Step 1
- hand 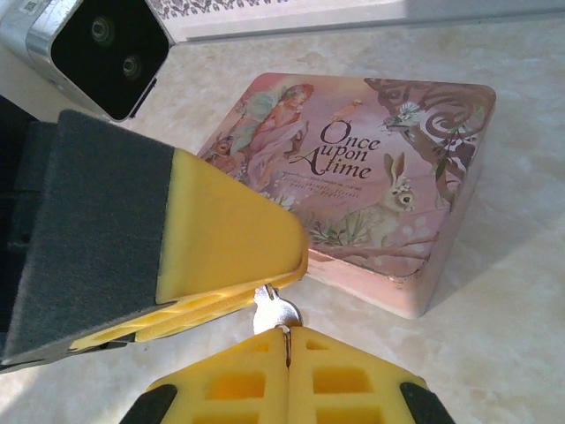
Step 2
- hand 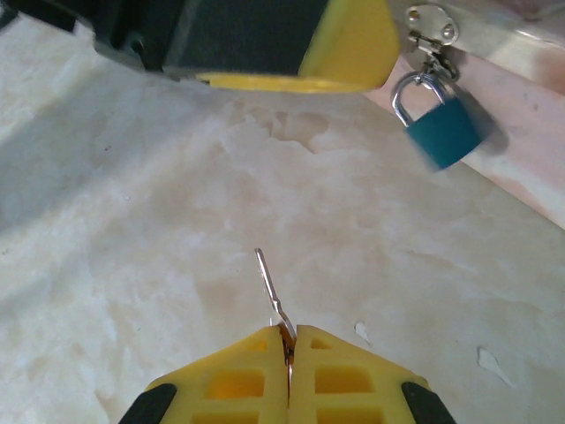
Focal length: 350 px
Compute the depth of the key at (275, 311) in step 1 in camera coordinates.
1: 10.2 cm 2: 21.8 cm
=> 1
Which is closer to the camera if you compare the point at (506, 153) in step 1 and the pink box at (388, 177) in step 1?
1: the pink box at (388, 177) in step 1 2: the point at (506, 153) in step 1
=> 1
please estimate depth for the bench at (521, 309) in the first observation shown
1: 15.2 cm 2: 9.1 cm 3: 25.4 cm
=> 3
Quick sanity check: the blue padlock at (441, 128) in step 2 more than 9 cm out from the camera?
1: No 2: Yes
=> 2
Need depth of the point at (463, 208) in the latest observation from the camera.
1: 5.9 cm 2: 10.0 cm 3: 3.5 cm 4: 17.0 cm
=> 4
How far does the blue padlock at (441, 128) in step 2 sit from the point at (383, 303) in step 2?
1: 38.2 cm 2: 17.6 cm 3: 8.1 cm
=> 3
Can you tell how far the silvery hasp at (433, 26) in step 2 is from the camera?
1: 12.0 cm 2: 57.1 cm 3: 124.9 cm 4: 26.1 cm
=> 1
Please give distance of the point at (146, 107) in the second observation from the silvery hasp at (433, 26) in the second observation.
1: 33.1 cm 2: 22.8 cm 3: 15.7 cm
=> 2
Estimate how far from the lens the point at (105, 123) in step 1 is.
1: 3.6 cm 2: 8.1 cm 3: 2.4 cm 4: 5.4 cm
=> 2
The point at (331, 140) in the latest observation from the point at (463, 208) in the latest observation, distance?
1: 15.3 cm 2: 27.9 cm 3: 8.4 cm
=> 3
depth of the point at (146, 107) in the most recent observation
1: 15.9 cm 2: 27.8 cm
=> 2
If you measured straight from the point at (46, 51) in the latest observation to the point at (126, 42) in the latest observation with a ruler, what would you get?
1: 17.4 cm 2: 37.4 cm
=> 2
